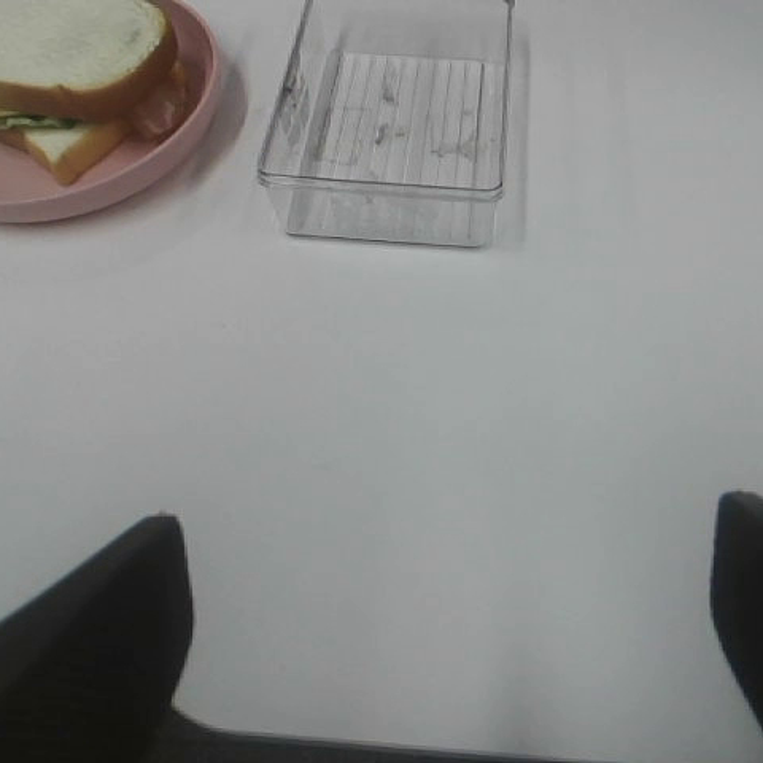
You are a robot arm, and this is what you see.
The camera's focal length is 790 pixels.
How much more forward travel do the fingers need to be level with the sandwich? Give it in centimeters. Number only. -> 37.8
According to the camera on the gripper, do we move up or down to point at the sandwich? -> up
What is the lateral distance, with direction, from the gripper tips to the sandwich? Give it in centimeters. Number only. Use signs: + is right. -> -20.5
